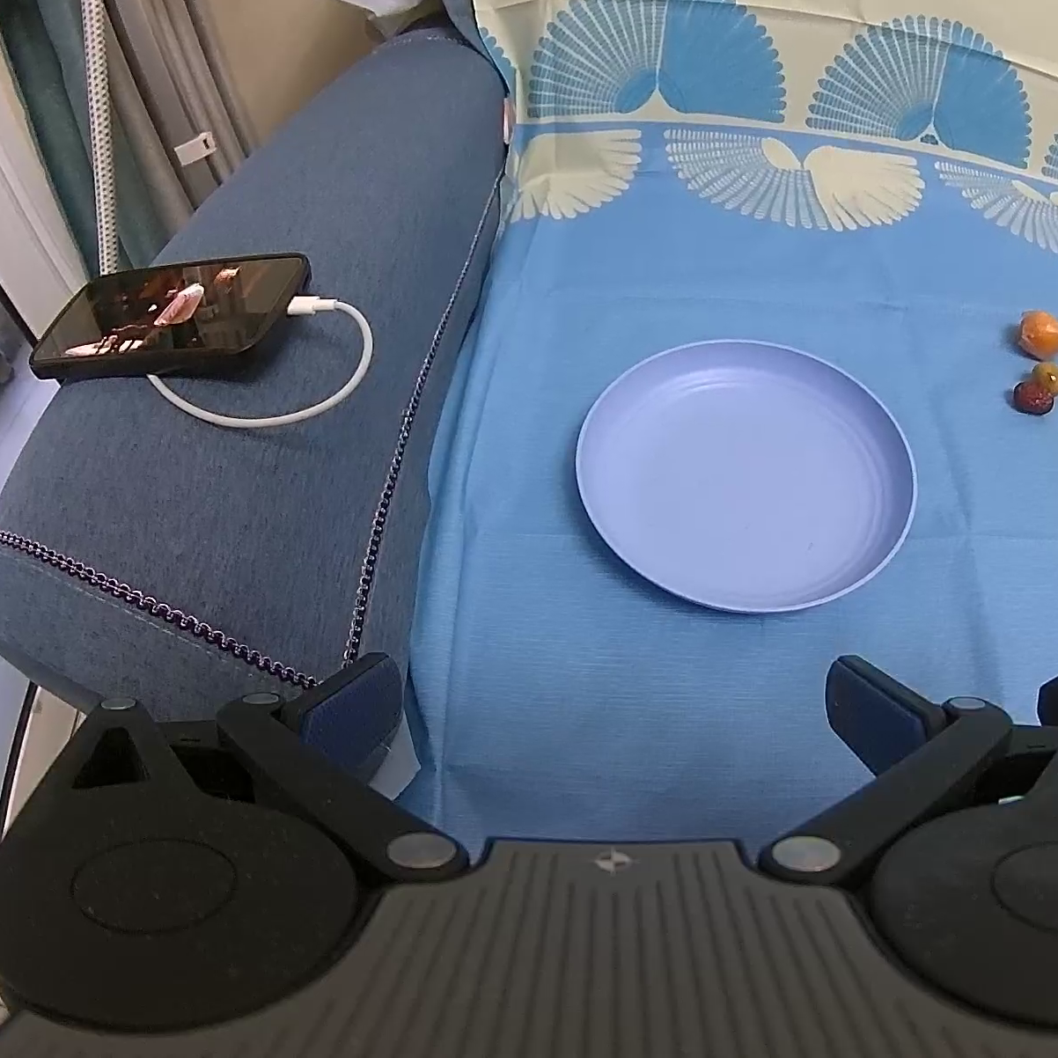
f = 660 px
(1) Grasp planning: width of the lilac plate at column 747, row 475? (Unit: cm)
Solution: 19.9 centimeters, roughly.
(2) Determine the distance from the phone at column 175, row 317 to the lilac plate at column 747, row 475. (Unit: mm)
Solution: Roughly 328 millimeters in a straight line.
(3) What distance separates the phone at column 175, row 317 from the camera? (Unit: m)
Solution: 0.252 meters from the camera.
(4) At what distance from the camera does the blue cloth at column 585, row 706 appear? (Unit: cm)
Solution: Roughly 31.6 centimeters from the viewpoint.
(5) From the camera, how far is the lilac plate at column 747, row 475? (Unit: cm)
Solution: That's 38.8 centimeters.
